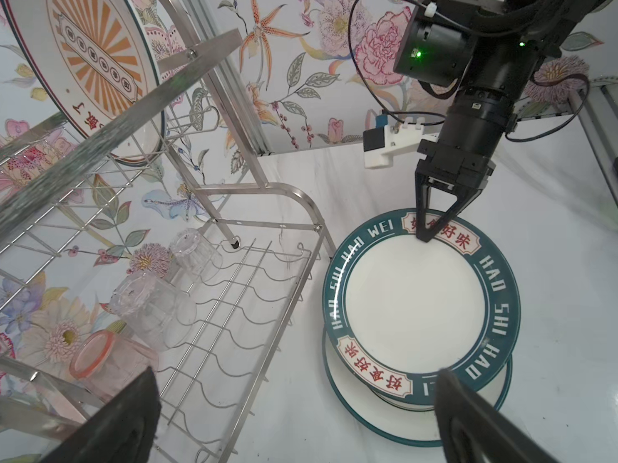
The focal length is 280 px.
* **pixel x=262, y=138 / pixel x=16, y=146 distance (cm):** 63.0
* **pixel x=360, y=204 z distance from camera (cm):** 54.5
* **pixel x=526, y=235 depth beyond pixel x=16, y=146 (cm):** 9.4
